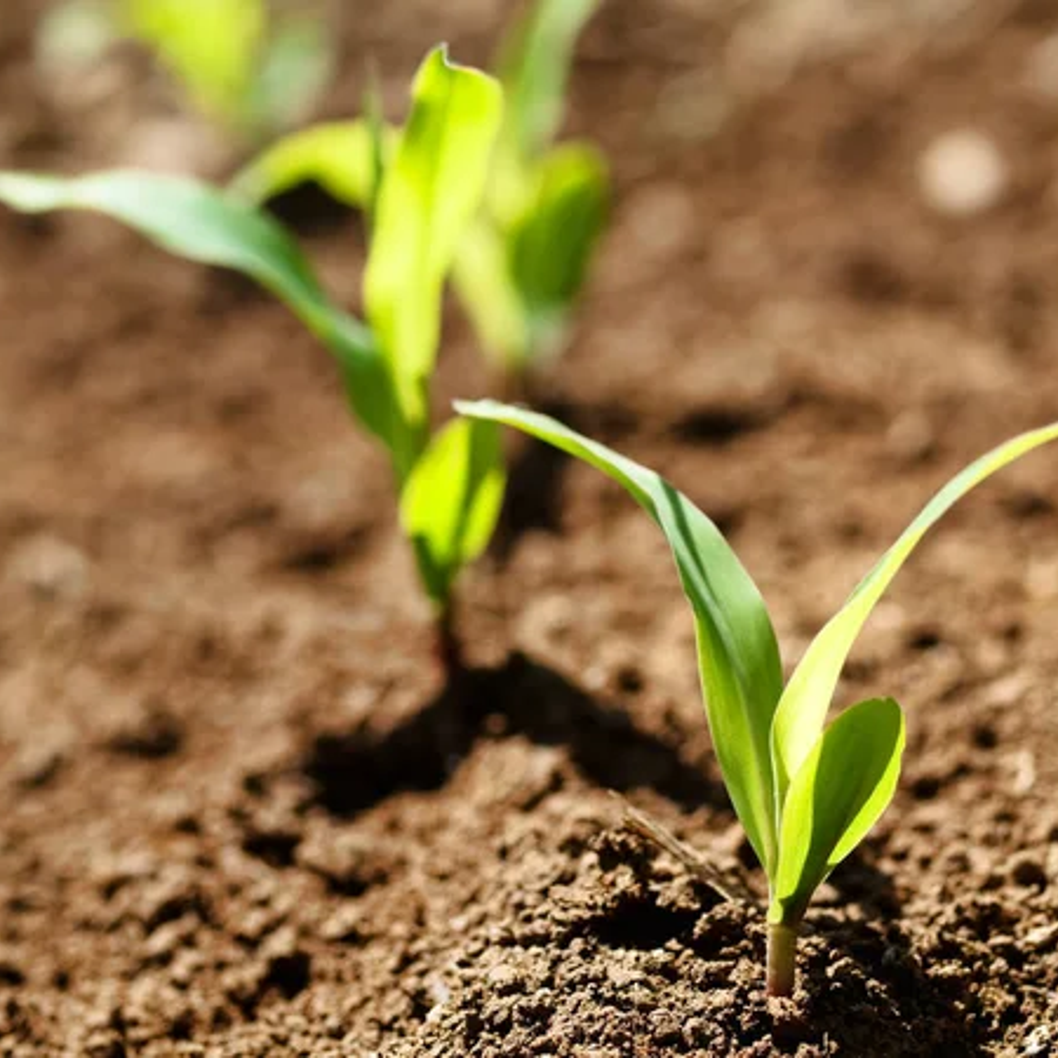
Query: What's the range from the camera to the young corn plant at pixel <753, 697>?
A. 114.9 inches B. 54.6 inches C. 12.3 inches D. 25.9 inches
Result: C
